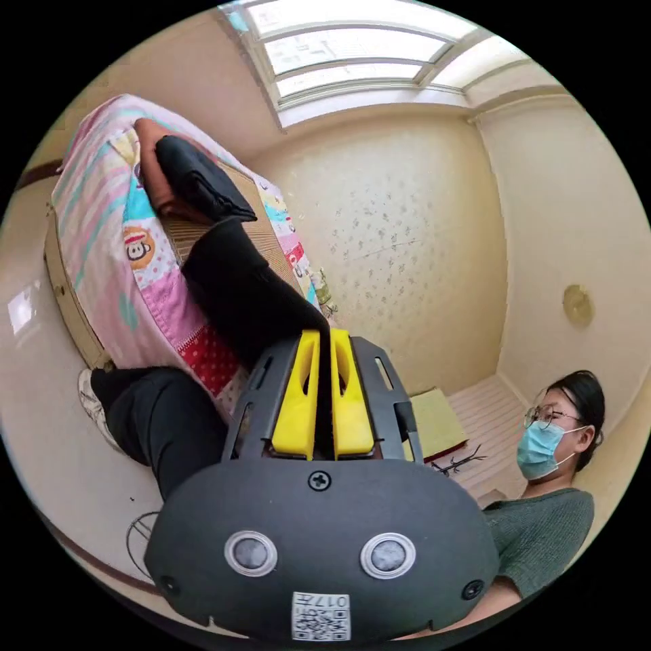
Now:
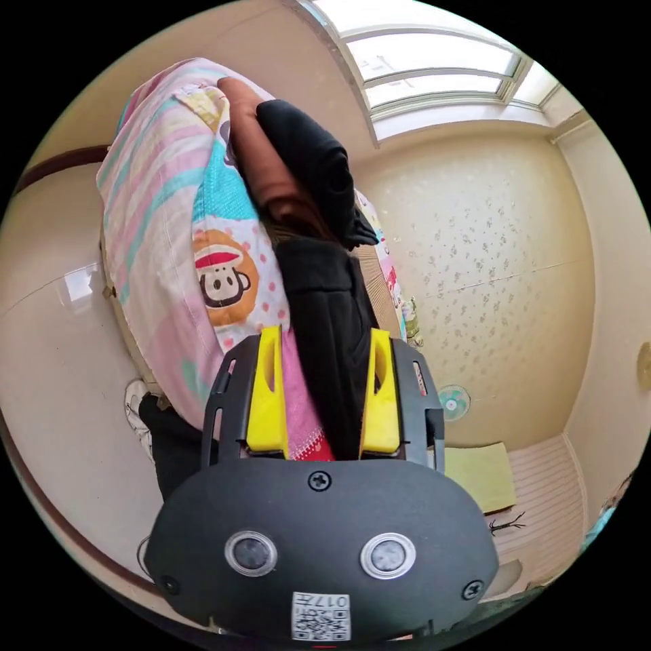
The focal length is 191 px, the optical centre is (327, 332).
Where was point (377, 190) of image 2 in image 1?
[282, 174]
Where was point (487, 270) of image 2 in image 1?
[389, 237]
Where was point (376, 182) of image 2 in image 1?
[281, 166]
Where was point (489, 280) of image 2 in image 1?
[391, 245]
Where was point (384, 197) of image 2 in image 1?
[288, 180]
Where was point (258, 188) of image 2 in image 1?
[154, 199]
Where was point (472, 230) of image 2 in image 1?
[372, 203]
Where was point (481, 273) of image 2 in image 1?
[383, 240]
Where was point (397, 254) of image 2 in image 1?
[303, 231]
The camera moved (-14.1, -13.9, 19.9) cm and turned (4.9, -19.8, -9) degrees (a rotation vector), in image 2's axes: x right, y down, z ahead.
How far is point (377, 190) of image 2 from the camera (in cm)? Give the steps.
In image 1: (282, 174)
Lens distortion: too large to triangulate
Depth by eye ≈ 169.9 cm
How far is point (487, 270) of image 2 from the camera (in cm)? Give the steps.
In image 1: (389, 237)
Lens distortion: too large to triangulate
Depth by eye ≈ 156.7 cm
